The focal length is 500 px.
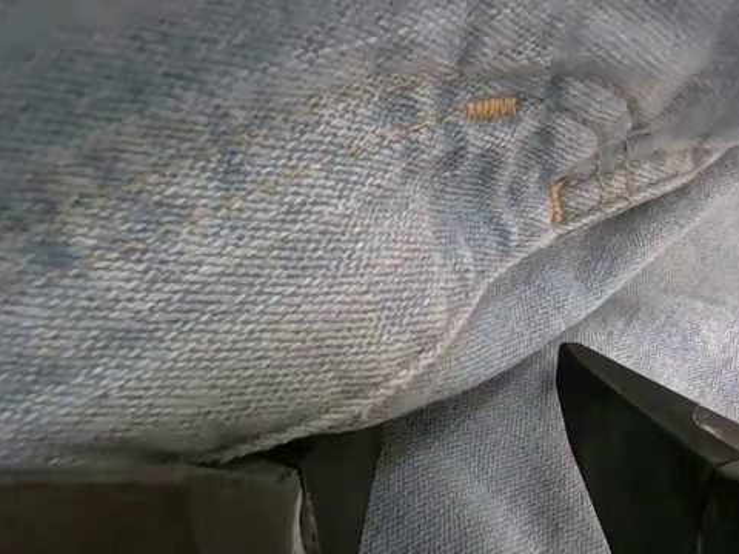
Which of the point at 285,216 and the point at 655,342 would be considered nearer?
the point at 285,216

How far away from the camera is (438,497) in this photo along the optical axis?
97 millimetres

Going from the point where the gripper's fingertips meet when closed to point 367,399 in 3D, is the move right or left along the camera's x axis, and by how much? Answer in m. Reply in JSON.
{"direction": "left", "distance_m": 0.022}

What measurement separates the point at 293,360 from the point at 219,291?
1.3 centimetres

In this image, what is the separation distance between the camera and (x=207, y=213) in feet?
0.212

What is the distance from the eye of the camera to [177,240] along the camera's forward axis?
65 mm

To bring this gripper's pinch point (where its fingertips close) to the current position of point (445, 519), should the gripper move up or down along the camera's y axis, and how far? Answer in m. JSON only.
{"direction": "down", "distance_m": 0.028}

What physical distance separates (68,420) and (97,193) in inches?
1.08

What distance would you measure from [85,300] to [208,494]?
0.036 m

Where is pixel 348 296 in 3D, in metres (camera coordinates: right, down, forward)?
(-0.003, 0.003, 0.070)

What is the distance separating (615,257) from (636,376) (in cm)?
3.3

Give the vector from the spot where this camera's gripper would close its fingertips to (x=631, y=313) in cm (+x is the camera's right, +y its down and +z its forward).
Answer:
(4.4, -1.1, 1.0)

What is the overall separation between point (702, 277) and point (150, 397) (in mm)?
130

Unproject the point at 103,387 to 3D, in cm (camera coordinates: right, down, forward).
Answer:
(-3.2, 1.4, 6.4)

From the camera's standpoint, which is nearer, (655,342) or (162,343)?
(162,343)

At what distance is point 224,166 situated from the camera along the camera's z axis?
64 millimetres

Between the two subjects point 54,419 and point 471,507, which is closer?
point 54,419

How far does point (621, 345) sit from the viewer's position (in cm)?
11.4

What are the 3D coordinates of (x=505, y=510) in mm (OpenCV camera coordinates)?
(28, 48, 99)

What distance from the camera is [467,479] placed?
0.100m

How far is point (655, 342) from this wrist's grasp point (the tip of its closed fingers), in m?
0.048

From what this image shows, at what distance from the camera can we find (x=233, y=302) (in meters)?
0.067

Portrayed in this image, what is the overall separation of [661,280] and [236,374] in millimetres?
107

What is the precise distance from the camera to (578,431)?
0.291 feet

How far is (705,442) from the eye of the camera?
0.192 ft
